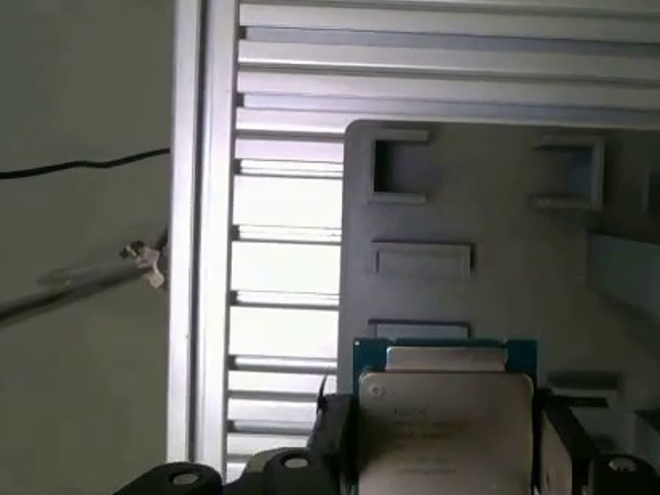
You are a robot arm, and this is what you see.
Prompt: the depth at the cpu at (443,449) (centimetres)?
Response: 15.5

Prompt: How far back from the lens is the floor at (26,42) (centimetres)?
Response: 125.8

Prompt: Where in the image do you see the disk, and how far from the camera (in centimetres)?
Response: Not found

